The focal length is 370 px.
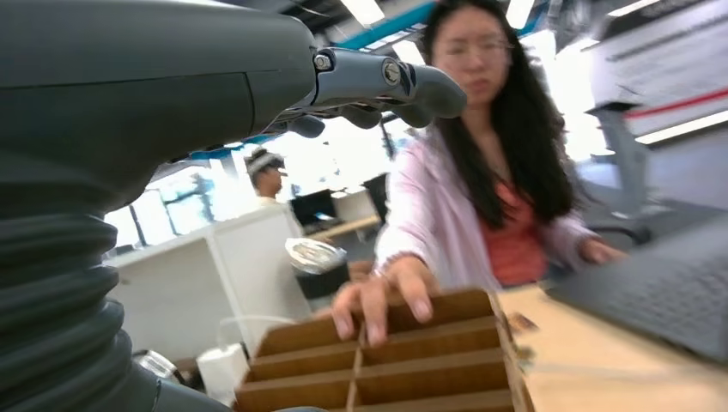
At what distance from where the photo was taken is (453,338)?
0.250 m

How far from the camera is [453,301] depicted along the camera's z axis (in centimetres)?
27.5

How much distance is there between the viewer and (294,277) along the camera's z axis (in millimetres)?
584
